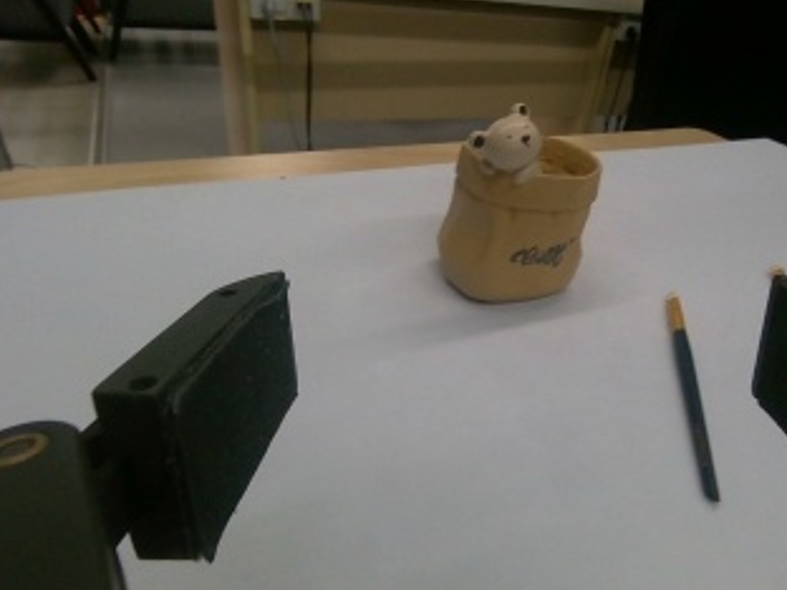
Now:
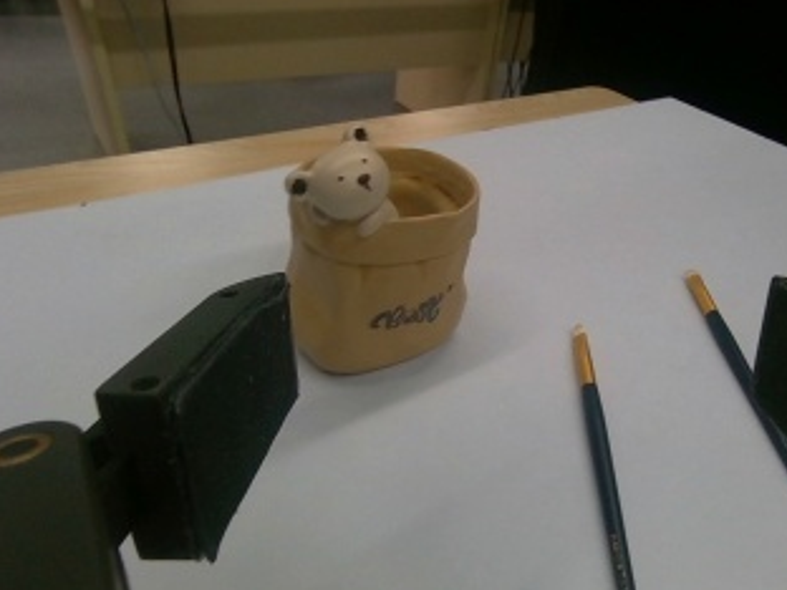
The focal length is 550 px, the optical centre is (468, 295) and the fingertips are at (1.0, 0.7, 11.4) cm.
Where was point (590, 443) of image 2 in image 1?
[677, 367]
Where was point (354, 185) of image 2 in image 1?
[518, 142]
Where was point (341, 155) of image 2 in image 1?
[508, 122]
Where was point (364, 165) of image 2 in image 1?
[526, 129]
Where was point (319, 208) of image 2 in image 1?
[488, 160]
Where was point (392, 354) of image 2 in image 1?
[522, 289]
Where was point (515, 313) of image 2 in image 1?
[619, 280]
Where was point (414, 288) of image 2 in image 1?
[547, 234]
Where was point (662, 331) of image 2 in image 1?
[745, 306]
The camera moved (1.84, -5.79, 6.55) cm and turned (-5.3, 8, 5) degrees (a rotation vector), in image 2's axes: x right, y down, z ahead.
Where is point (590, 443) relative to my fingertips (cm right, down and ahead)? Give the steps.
In image 1: (677, 367)
Lens distortion: small
Corrected for the turn = (677, 367) rotated by (5.3, -8, -5) degrees = (595, 299)
Parallax in y = 299 − 443 = -144 px
Pixels from centre = 299 − 295 = 4 px
Depth = (focal length × move down − pixels from centre × move ahead) ÷ parallax = (550 × (-5.79) − 4 × 6.55) ÷ (-144) = (-3184.5 − 26.2) ÷ (-144) = -3210.7 ÷ (-144) = 22.3 cm
Right of the camera = (x − centre x) × depth ÷ focal length = (590 − 468) × 22.3 ÷ 550 = 4.9 cm
Down from the camera = (y − centre y) × depth ÷ focal length = (443 − 295) × 22.3 ÷ 550 = 6.0 cm
Offset = (right, down, depth) − fingertips = (4.9, 6.0, 22.3) − (1.0, 0.7, 11.4) = (3.9, 5.3, 10.9) cm
Between the fingers? no
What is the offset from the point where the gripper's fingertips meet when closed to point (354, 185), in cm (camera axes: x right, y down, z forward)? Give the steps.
In image 1: (518, 142)
Lens distortion: small
Corrected for the turn = (518, 142) rotated by (5.3, -8, -5) degrees = (425, 85)
Parallax in y = 85 − 185 = -100 px
Pixels from centre = 85 − 295 = -210 px
Depth = (focal length × move down − pixels from centre × move ahead) ÷ parallax = (550 × (-5.79) − (-210) × 6.55) ÷ (-100) = (-3184.5 − (-1375.5)) ÷ (-100) = -1809 ÷ (-100) = 18.1 cm
Right of the camera = (x − centre x) × depth ÷ focal length = (354 − 468) × 18.1 ÷ 550 = -3.8 cm
Down from the camera = (y − centre y) × depth ÷ focal length = (185 − 295) × 18.1 ÷ 550 = -3.6 cm
Offset = (right, down, depth) − fingertips = (-3.8, -3.6, 18.1) − (1.0, 0.7, 11.4) = (-4.8, -4.3, 6.7) cm
Between the fingers? no
